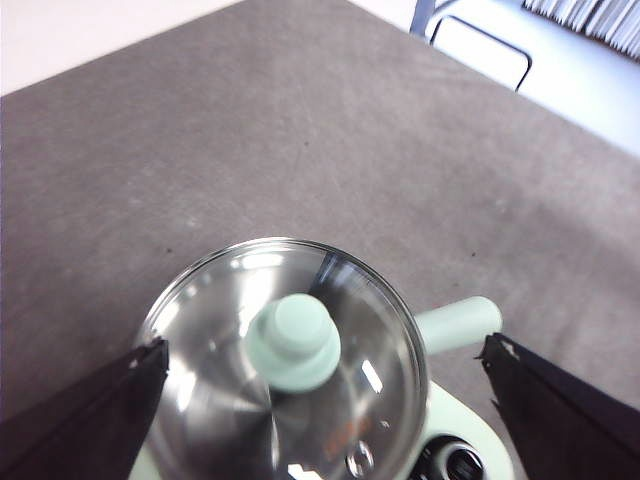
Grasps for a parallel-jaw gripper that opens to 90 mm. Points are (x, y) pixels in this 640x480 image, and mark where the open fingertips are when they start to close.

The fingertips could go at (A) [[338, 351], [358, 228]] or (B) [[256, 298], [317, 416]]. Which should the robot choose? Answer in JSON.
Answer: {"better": "B", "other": "slips"}

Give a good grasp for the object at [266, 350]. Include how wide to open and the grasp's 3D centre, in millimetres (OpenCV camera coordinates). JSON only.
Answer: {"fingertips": [[224, 333], [355, 371]], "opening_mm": 71, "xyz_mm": [-20, 58, 237]}

